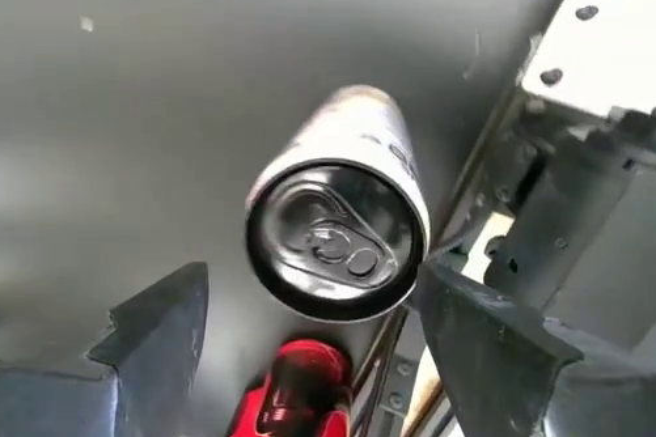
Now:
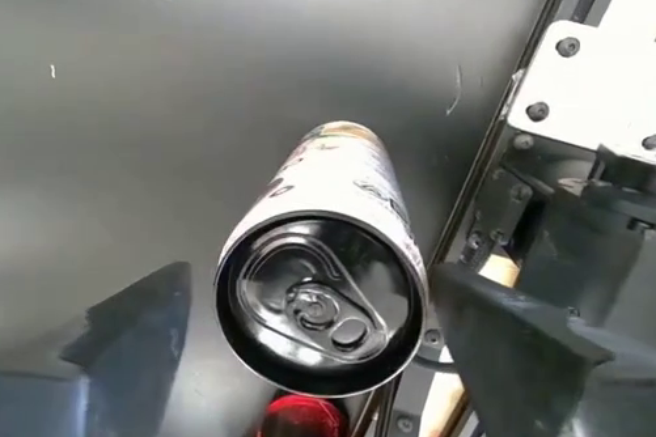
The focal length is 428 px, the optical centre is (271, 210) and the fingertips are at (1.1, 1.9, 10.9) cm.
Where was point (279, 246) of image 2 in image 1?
[296, 192]
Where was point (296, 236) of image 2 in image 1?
[310, 183]
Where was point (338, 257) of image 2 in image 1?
[347, 200]
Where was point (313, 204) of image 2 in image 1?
[325, 154]
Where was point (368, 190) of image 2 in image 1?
[374, 140]
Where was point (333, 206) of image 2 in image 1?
[342, 154]
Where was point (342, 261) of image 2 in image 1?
[351, 203]
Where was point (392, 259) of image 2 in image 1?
[396, 198]
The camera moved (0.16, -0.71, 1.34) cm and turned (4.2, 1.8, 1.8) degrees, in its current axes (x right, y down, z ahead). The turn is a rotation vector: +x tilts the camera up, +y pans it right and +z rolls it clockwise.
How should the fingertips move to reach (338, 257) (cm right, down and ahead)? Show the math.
Match in image 1: (347, 200)
Lens distortion: small
With the camera's turn undone = (347, 200) rotated by (-4.2, -1.8, -1.8) degrees = (333, 229)
Parallax in y = 229 - 257 = -28 px
Pixels from centre = 229 - 210 = 19 px
Depth = (focal length * move down - pixels from centre * move ahead) / parallax = (428 * (-0.71) - 19 * 1.34) / (-28) = (-303.88 - 25.46) / (-28) = -329.34 / (-28) = 11.8 cm
Right of the camera = (x - centre x) * depth / focal length = (338 - 271) * 11.8 / 428 = 1.8 cm
Down from the camera = (y - centre y) * depth / focal length = (257 - 210) * 11.8 / 428 = 1.3 cm
From the fingertips = (right, down, depth) - fingertips = (1.8, 1.3, 11.8) - (1.1, 1.9, 10.9) = (0.7, -0.6, 0.9) cm
Would the fingertips close on that exact spot? maybe
